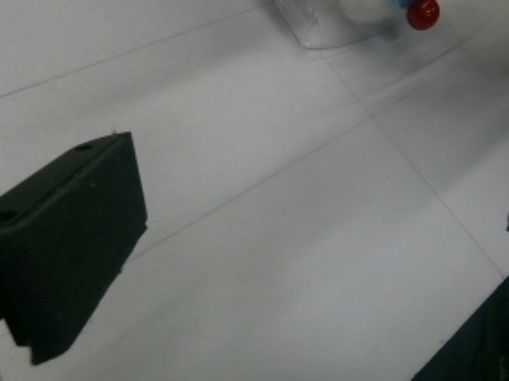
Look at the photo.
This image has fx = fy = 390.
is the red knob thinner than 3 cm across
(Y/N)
Y

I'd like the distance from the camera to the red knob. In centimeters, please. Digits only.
20.1

